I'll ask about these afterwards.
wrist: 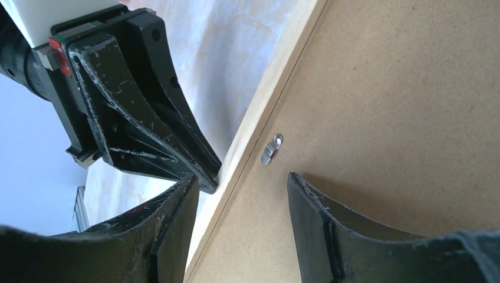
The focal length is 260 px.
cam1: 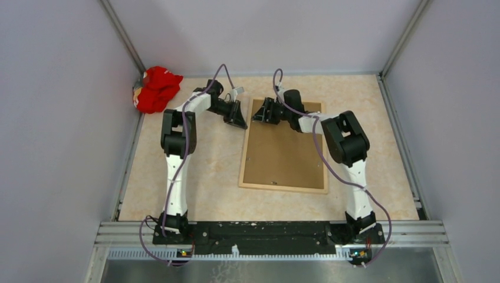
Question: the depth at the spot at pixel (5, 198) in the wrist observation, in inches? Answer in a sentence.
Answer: By my estimate, the spot at pixel (5, 198) in the wrist observation is 23.4 inches from the camera.

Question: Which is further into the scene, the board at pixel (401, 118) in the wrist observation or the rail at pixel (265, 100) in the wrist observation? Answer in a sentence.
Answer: Of the board at pixel (401, 118) in the wrist observation and the rail at pixel (265, 100) in the wrist observation, the one farther from the camera is the rail.

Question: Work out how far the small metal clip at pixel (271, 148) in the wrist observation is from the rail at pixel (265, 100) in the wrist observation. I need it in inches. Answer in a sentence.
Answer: Going straight from the small metal clip at pixel (271, 148) in the wrist observation to the rail at pixel (265, 100) in the wrist observation covers 1.2 inches.

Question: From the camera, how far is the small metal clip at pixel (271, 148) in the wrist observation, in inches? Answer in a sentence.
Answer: Looking through the camera, the small metal clip at pixel (271, 148) in the wrist observation is about 6.6 inches away.

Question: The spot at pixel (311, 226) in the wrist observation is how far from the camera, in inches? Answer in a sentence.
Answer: By my estimate, the spot at pixel (311, 226) in the wrist observation is 3.8 inches from the camera.

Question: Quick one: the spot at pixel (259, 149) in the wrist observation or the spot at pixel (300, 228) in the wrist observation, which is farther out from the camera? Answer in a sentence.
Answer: Of the spot at pixel (300, 228) in the wrist observation and the spot at pixel (259, 149) in the wrist observation, the one farther from the camera is the spot at pixel (259, 149) in the wrist observation.

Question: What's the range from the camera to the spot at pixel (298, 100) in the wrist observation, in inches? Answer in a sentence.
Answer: By my estimate, the spot at pixel (298, 100) in the wrist observation is 6.1 inches from the camera.

